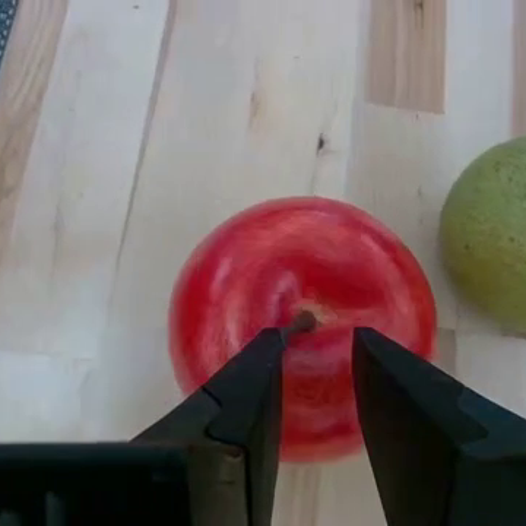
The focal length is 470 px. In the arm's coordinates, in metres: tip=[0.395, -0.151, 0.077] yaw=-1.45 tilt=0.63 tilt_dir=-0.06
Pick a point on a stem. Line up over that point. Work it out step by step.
Stem: at (303, 317)
Where the gripper would land: (304, 355)
Error right in the picture ≈ 0.001 m
Error up in the picture ≈ 0.010 m
Picture right, in the arm's axes = (cos(yaw), sin(yaw)) = (cos(-1.45), sin(-1.45)) = (0.121, -0.993)
Picture up, in the arm's axes = (-sin(yaw), cos(yaw)) = (0.993, 0.121)
Move = error right · picture right + error up · picture up = 0.001 · (0.121, -0.993) + 0.010 · (0.993, 0.121) = (0.010, 0.000) m
New position = tip + move = (0.395, -0.151) + (0.010, 0.000) = (0.405, -0.151) m
Distance to move = √(0.010² + 0.000²) = 0.010 m
Lined up before moving (within 0.02 m)? 0.010 < 0.02, so yes
